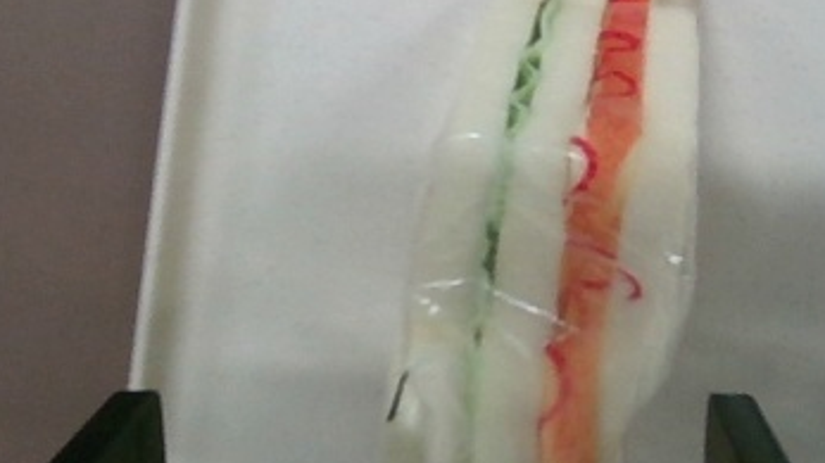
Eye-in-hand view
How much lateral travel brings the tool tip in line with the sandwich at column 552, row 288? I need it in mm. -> 20mm to the right
